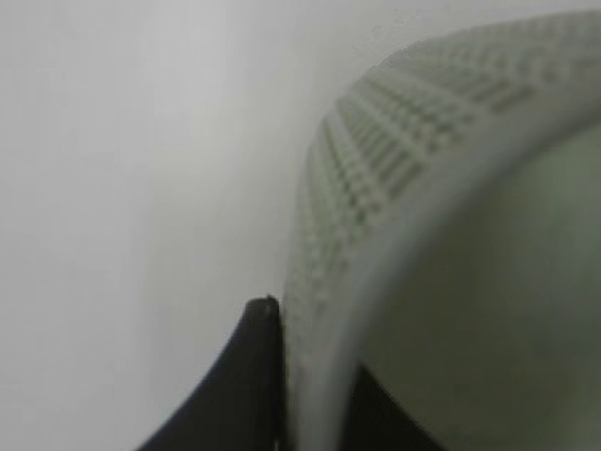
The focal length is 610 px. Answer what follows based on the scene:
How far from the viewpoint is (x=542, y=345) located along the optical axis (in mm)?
185

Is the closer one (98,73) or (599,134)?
(599,134)

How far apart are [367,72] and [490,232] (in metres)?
0.064

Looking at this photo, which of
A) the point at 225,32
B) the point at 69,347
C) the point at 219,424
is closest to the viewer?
the point at 219,424

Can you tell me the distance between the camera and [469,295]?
180 mm

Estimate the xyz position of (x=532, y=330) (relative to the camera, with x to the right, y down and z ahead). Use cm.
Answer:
(6.7, 3.0, 18.4)

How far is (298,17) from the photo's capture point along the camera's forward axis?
0.622ft

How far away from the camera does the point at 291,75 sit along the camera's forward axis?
0.195 m

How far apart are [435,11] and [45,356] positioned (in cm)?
17.9

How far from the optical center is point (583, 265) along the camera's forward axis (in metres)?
0.178

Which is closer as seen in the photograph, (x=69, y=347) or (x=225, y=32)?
(x=225, y=32)

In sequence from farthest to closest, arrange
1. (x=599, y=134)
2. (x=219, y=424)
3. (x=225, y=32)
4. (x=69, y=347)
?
(x=69, y=347) > (x=225, y=32) > (x=599, y=134) > (x=219, y=424)

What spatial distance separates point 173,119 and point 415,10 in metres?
0.085

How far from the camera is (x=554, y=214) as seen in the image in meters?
0.173

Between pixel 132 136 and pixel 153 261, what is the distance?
1.74 inches

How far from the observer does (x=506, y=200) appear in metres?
0.172

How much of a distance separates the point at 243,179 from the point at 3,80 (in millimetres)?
83

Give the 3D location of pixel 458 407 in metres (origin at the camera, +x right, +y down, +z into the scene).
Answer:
(0.047, 0.054, 0.189)

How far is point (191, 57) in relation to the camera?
190 mm

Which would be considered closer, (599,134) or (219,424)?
(219,424)

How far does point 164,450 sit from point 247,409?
13 millimetres

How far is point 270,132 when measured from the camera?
20.0 centimetres

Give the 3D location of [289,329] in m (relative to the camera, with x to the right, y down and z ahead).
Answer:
(-0.002, 0.018, 0.106)
